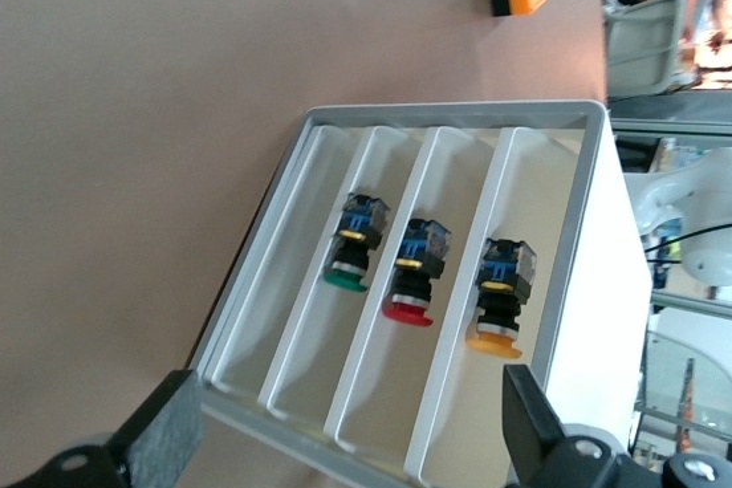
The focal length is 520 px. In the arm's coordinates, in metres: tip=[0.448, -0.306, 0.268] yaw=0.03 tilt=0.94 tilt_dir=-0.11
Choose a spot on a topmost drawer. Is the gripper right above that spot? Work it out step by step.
Topmost drawer: at (541, 192)
Spot straight below the gripper: (24, 239)
Offset right in the picture ≈ 0.260 m
Offset up in the picture ≈ 0.008 m
Picture right, in the arm's axes = (cos(yaw), sin(yaw)) = (cos(0.03), sin(0.03)) = (1.000, 0.030)
Picture up, in the arm's axes = (-sin(yaw), cos(yaw)) = (-0.030, 1.000)
Move = offset right × picture right + offset up × picture up = 0.260 × (1.000, 0.030) + 0.008 × (-0.030, 1.000) = (0.260, 0.016) m
Target = tip + move = (0.448, -0.306) + (0.260, 0.016) = (0.708, -0.290) m
Distance to move = √(0.260² + 0.016²) = 0.260 m
Lined up (within 0.02 m)? 0.260 ≥ 0.02, so no
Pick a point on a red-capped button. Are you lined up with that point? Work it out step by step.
Red-capped button: at (414, 275)
Spot straight below the gripper: (24, 239)
Offset right in the picture ≈ 0.191 m
Offset up in the picture ≈ -0.049 m
Picture right, in the arm's axes = (cos(yaw), sin(yaw)) = (cos(0.03), sin(0.03)) = (1.000, 0.030)
Picture up, in the arm's axes = (-sin(yaw), cos(yaw)) = (-0.030, 1.000)
Move = offset right × picture right + offset up × picture up = 0.191 × (1.000, 0.030) + (-0.049) × (-0.030, 1.000) = (0.192, -0.043) m
Target = tip + move = (0.448, -0.306) + (0.192, -0.043) = (0.640, -0.349) m
Distance to move = √(0.192² + (-0.043)²) = 0.197 m
Lined up (within 0.02 m)? 0.197 ≥ 0.02, so no
